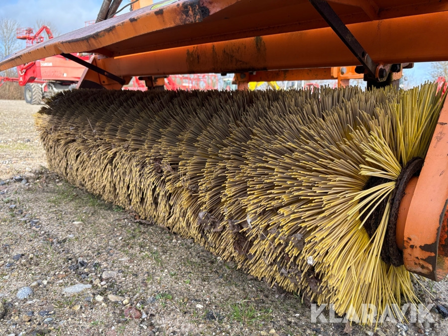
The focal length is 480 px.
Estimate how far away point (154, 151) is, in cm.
220.8
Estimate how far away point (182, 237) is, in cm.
230.7
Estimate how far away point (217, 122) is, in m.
1.942
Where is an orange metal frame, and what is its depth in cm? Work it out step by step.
Location: (293, 51)
Opposite edges: (99, 66), (445, 39)
Span in the image = √((445 - 99)² + (66 - 39)²) = 347 px
Real span ≈ 170.0 cm
Depth = focal length × real span / span in the image = 480 × 170.0 / 347 = 235.2 cm
